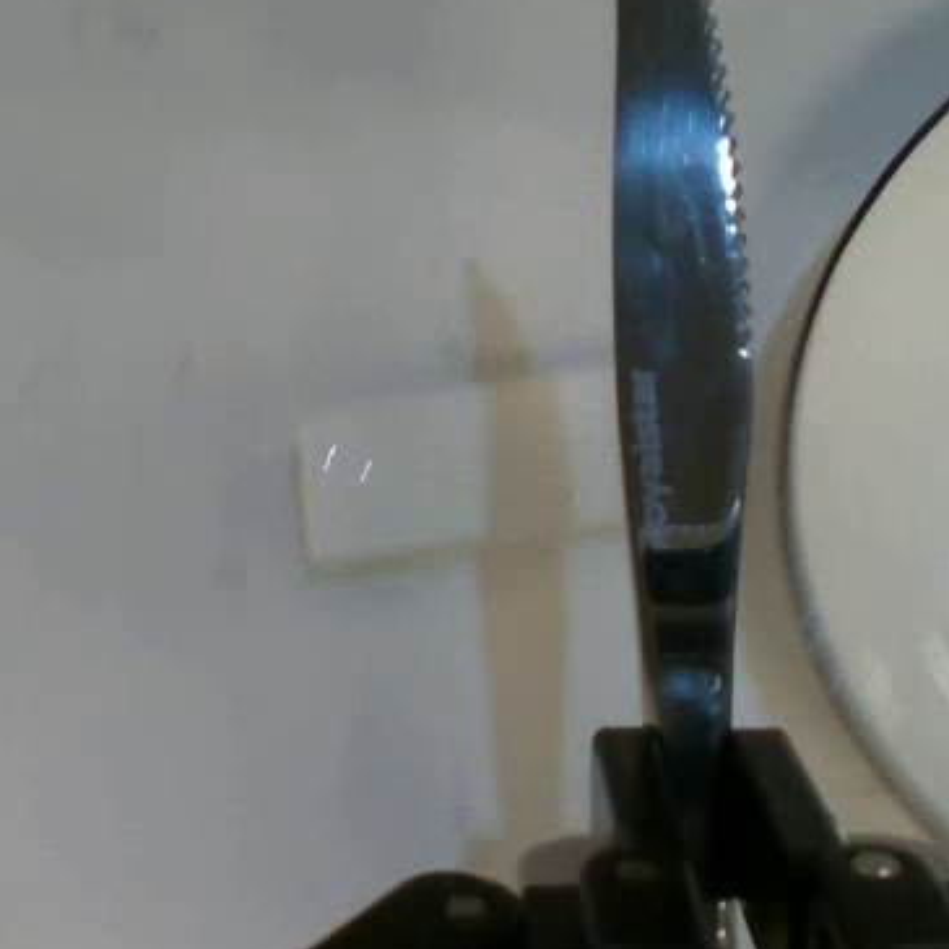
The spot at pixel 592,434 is 1.7cm above the table.
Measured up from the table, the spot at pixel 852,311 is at 3.1cm.
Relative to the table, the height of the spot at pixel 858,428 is 2.2cm.
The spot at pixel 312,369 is 0.0cm above the table.
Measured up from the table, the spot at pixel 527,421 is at 1.6cm.
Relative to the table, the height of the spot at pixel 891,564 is 1.7cm.
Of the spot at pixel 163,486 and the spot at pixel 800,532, the spot at pixel 800,532 is higher.
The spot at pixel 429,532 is 1.6cm above the table.
